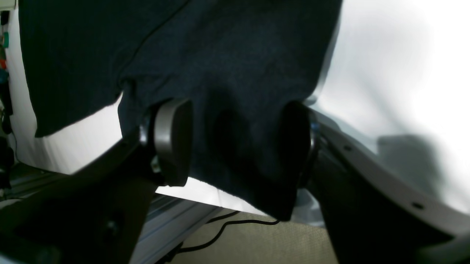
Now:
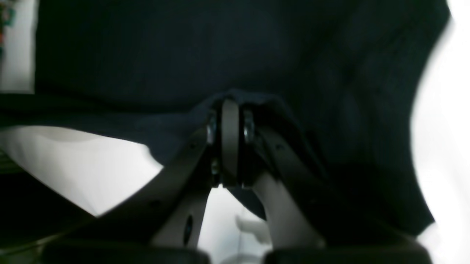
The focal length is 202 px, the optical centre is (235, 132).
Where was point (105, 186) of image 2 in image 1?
[85, 141]
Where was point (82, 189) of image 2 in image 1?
[76, 157]
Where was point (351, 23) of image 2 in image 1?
out of view
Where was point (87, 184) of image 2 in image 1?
[77, 150]
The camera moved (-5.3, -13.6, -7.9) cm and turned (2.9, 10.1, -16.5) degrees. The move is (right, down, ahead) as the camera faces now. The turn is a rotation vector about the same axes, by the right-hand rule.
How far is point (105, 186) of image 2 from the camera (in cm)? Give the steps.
Same point in image 1: (85, 141)
Lens distortion: small
With the camera's turn undone = (85, 141) rotated by (-2.9, -10.1, 16.5) degrees = (24, 98)
Shift in y = 98 − 186 = -88 px
Pixels from centre = 98 − 132 = -34 px
Depth = (focal length × move down − pixels from centre × move ahead) / shift = (202 × (-13.6) − (-34) × (-7.9)) / (-88) = (-2747.2 − 268.6) / (-88) = -3015.8 / (-88) = 34.3 cm
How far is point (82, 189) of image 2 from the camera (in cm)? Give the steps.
Same point in image 1: (76, 157)
Lens distortion: small
With the camera's turn undone = (76, 157) rotated by (-2.9, -10.1, 16.5) degrees = (6, 112)
Shift in y = 112 − 189 = -77 px
Pixels from centre = 112 − 132 = -20 px
Depth = (focal length × move down − pixels from centre × move ahead) / shift = (202 × (-13.6) − (-20) × (-7.9)) / (-77) = (-2747.2 − 158) / (-77) = -2905.2 / (-77) = 37.7 cm
